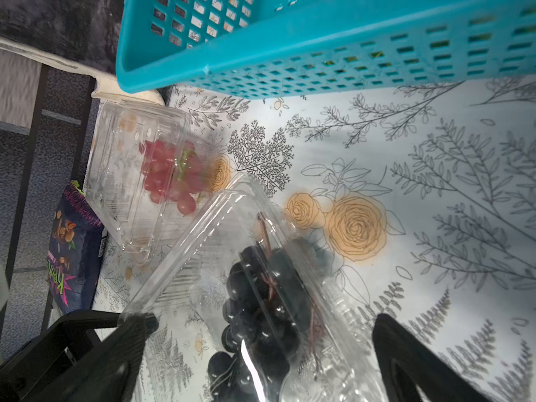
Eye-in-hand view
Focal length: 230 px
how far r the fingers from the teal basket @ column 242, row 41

10.3 cm

